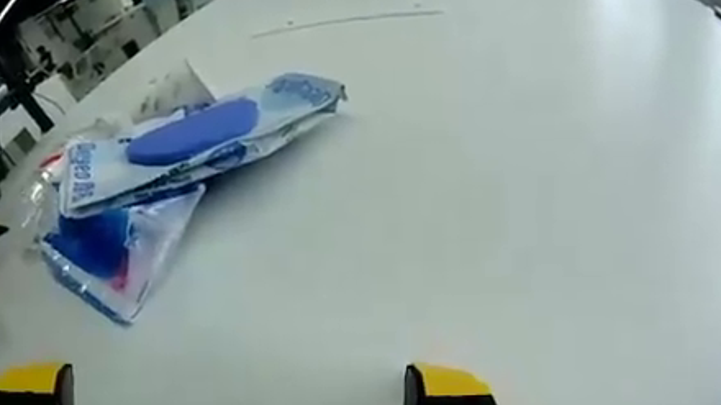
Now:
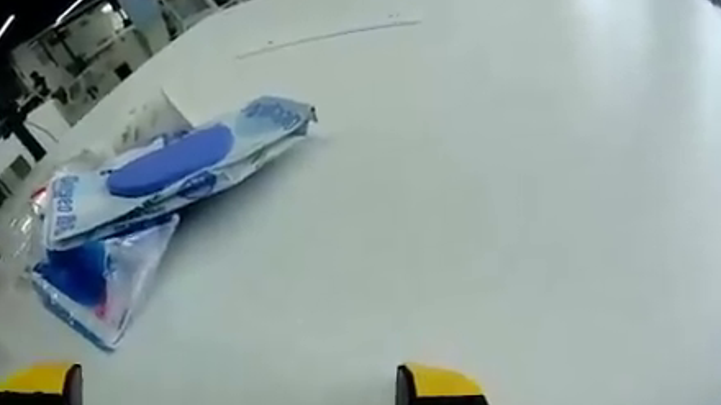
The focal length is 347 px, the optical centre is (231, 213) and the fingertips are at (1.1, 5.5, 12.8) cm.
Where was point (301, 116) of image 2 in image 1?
[331, 93]
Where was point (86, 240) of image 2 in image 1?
[105, 207]
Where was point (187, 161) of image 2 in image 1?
[212, 132]
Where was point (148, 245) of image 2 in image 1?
[172, 214]
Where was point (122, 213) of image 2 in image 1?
[146, 181]
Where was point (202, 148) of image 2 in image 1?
[226, 120]
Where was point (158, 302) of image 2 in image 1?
[179, 275]
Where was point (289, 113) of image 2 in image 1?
[318, 90]
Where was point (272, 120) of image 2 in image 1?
[300, 96]
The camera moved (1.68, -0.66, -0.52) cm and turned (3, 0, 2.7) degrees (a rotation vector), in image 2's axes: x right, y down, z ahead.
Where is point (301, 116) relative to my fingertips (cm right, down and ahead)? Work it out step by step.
Match in image 1: (331, 93)
Lens distortion: too large to triangulate
Depth by eye ≈ 24.7 cm
Right of the camera ≈ 5.1 cm
Down from the camera ≈ -7.2 cm
From the fingertips = (right, down, depth) - fingertips = (5.1, -7.2, 24.7) - (1.1, 5.5, 12.8) = (4.0, -12.7, 11.9) cm
Is that point where the fingertips would close? no
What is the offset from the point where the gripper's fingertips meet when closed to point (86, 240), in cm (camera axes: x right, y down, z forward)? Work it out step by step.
Match in image 1: (105, 207)
Lens distortion: too large to triangulate
Depth by eye ≈ 21.2 cm
Right of the camera ≈ -9.5 cm
Down from the camera ≈ 1.8 cm
From the fingertips = (right, down, depth) - fingertips = (-9.5, 1.8, 21.2) - (1.1, 5.5, 12.8) = (-10.6, -3.7, 8.4) cm
Is that point where the fingertips would close? no
